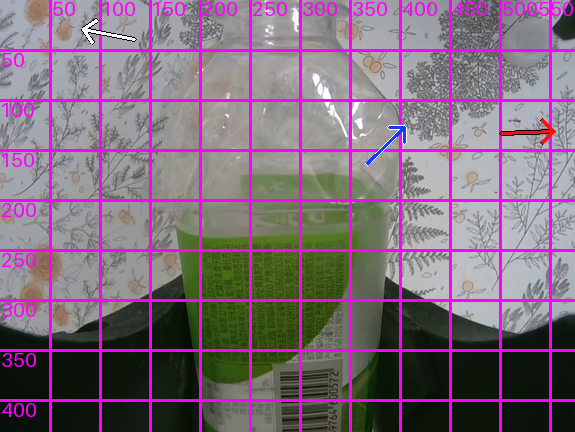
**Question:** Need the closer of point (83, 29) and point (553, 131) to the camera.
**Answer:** point (553, 131)

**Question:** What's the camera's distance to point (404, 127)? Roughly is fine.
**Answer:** approx. 29 cm

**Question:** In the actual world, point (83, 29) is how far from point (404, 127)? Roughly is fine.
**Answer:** approx. 32 cm

